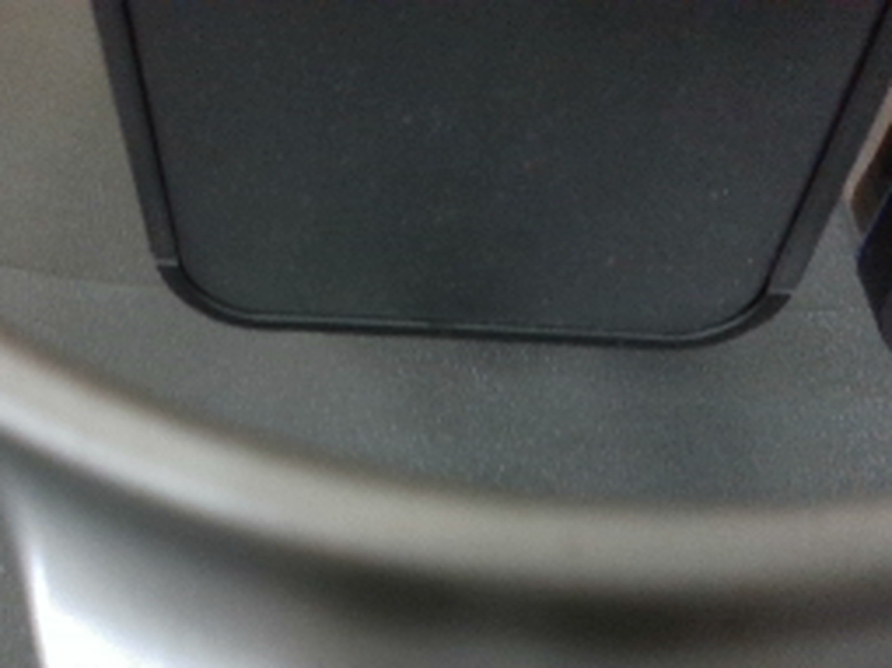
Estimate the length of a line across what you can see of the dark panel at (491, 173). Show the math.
Physical size ≈ 11.8 cm
Opposite edges: (134, 173), (844, 173)
Size in the image = 844 − 134 = 710 px
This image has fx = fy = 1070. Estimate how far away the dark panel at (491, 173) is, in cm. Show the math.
Depth = focal length × physical size ÷ size in the image = 1070 × 11.8 ÷ 710 = 17.8 cm
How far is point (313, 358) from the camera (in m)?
0.34
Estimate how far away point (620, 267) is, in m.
0.20
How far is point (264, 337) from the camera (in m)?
0.35
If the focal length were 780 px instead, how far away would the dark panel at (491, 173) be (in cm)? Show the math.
Depth = focal length × physical size ÷ size in the image = 780 × 11.8 ÷ 710 = 13.0 cm
